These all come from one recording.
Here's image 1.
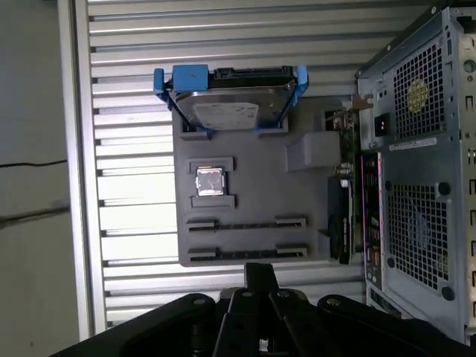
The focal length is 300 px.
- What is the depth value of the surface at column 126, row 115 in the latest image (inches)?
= 14.8
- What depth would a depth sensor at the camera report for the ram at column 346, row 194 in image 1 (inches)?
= 11.8
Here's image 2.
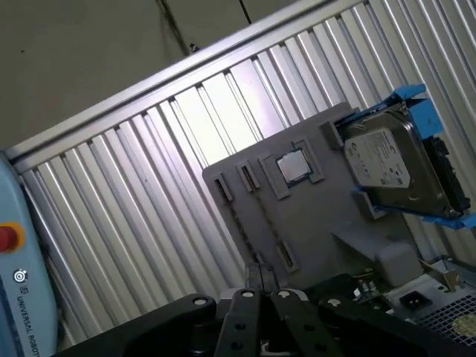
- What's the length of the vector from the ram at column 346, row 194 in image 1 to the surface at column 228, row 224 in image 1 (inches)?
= 5.8
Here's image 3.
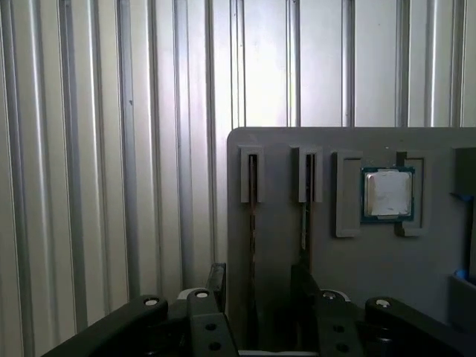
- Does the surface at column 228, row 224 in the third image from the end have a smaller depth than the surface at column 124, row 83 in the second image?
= Yep.
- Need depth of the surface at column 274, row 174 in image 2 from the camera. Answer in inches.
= 14.2
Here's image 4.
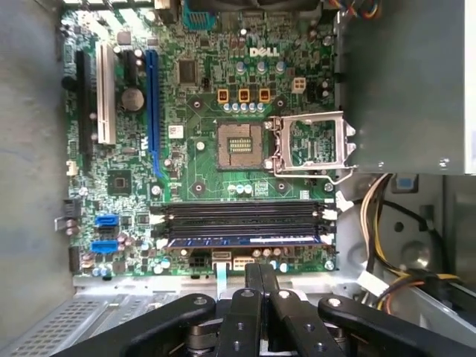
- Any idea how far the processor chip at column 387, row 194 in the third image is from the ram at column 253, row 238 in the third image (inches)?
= 3.7
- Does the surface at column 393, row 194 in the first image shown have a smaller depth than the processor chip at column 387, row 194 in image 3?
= Nope.
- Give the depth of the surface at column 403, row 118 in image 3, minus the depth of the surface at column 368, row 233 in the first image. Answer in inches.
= -5.7
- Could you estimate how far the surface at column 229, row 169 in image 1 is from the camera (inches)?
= 14.3
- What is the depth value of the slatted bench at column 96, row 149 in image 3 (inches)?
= 8.2
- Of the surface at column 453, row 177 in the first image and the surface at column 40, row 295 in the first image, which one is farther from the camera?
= surface at column 40, row 295 in the first image
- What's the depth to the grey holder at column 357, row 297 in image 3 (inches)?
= 8.3
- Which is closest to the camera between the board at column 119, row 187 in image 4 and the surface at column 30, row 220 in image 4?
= surface at column 30, row 220 in image 4
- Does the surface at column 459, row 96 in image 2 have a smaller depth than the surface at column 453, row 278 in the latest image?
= Nope.
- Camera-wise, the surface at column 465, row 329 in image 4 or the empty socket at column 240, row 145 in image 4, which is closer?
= surface at column 465, row 329 in image 4
